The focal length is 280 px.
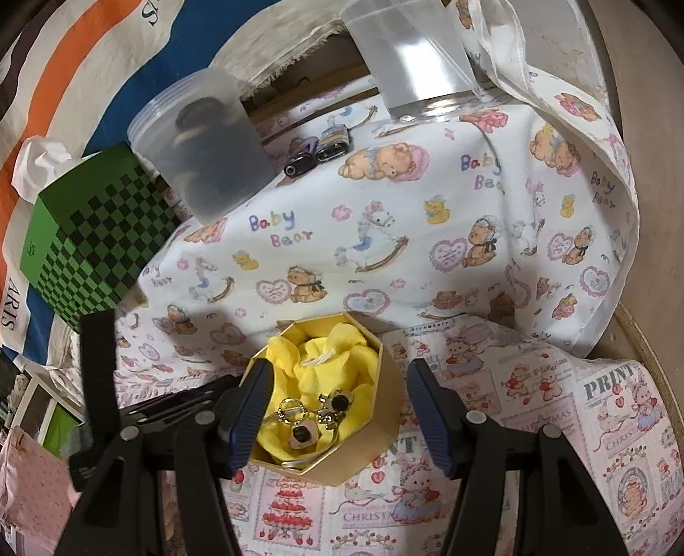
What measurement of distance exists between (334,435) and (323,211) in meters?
0.132

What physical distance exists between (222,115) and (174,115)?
34 mm

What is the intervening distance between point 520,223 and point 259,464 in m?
0.215

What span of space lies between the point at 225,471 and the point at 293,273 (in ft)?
0.483

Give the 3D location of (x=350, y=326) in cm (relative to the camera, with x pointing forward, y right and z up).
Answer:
(19.0, 0.6, -3.4)

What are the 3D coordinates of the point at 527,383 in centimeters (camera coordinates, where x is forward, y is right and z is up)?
(14.3, 12.5, -6.9)

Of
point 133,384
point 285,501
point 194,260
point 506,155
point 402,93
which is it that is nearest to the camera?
point 506,155

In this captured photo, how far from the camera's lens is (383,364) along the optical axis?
0.508ft

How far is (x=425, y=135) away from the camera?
0.131 meters

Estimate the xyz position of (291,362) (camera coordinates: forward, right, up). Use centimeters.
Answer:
(20.9, -4.0, -6.7)

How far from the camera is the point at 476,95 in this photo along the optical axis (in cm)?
13.8

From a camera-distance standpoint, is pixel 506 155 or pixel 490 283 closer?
pixel 506 155

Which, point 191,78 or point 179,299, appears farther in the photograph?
point 179,299

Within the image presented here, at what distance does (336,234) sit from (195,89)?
139 mm

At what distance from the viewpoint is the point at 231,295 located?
210 millimetres

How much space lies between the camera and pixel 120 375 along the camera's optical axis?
0.318 m

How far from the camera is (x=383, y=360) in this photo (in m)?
0.157

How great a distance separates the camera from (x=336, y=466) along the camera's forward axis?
0.128m

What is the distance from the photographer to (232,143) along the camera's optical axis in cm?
16.5

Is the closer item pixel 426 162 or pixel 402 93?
pixel 426 162

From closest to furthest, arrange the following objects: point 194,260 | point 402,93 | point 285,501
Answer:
point 285,501
point 402,93
point 194,260

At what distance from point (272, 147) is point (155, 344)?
0.801 ft

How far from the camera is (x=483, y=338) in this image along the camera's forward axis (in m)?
0.186
